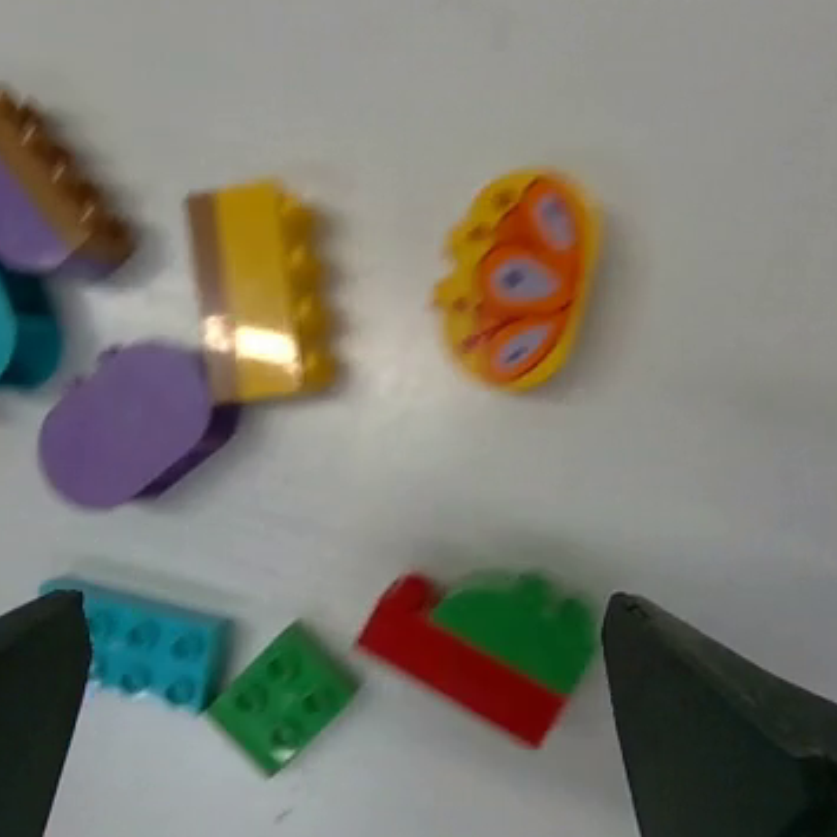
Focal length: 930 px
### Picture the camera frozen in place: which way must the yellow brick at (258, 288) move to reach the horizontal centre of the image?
right

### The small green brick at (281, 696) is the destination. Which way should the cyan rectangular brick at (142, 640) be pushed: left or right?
right

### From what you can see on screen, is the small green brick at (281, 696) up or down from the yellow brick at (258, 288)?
down

